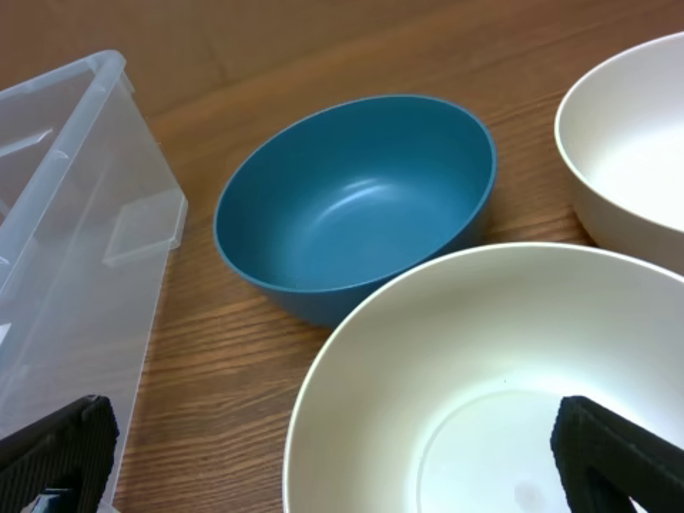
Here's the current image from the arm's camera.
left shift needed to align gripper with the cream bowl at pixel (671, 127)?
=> no
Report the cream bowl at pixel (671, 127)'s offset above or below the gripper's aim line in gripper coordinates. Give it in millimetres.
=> It's 26 millimetres up.
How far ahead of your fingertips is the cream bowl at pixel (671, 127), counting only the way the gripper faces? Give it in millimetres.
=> Around 213 millimetres forward.
